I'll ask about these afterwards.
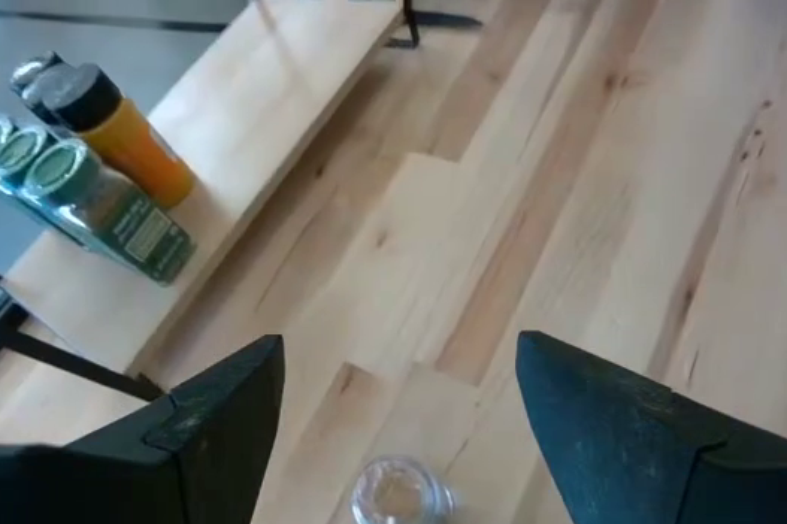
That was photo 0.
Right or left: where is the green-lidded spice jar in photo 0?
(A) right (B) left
(B) left
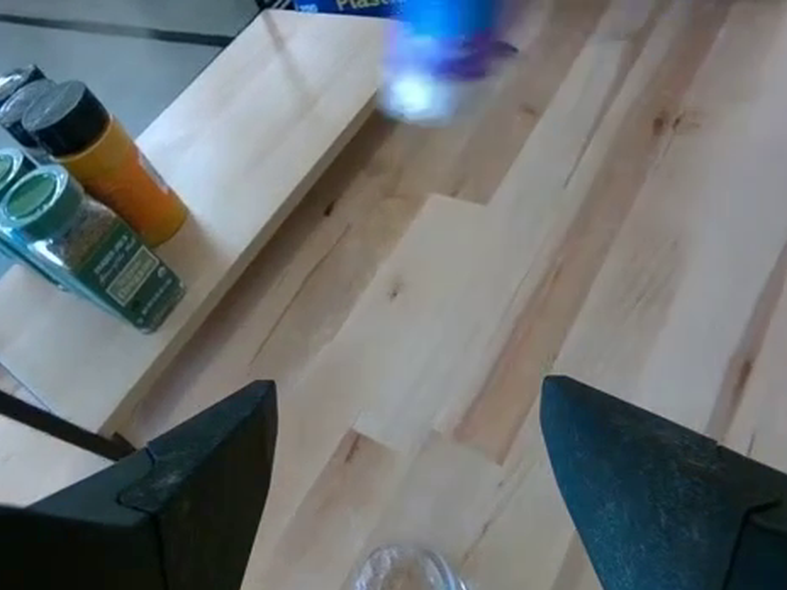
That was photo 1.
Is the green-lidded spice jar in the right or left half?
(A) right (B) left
(B) left
